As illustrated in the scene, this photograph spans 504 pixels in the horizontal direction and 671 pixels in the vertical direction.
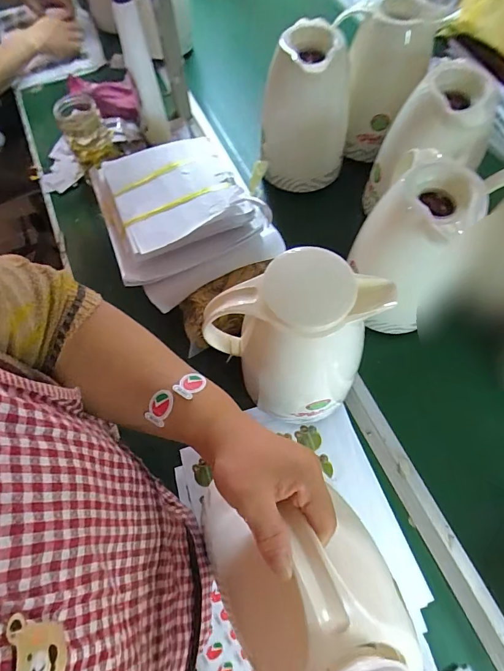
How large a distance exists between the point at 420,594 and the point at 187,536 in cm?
31.7

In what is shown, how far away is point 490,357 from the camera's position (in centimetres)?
57.7

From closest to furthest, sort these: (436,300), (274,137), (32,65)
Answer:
1. (436,300)
2. (274,137)
3. (32,65)

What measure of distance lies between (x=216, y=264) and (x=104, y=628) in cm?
45.3

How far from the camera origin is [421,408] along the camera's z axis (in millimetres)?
635

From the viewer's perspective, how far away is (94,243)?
0.775 metres

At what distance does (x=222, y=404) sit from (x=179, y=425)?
0.123 ft

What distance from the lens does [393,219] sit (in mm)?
492

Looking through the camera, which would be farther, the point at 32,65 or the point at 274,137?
the point at 32,65

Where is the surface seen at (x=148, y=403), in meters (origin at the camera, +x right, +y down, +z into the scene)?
(-0.083, 0.054, 0.309)

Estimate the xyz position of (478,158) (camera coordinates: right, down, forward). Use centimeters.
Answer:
(34.4, -26.9, 58.5)

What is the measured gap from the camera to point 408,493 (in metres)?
0.522

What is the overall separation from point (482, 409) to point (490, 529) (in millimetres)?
175

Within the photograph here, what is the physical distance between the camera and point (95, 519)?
0.772 feet

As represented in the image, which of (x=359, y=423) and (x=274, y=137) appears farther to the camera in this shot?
(x=274, y=137)

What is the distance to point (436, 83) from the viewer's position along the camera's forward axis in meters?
0.544

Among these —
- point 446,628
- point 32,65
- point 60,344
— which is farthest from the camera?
point 32,65

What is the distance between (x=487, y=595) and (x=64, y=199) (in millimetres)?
937

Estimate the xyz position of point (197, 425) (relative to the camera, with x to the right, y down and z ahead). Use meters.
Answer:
(-0.042, 0.069, 0.297)

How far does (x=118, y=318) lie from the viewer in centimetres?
34.9

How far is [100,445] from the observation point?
26.7 centimetres

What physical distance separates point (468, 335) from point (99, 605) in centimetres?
56.8

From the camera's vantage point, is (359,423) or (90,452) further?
(359,423)
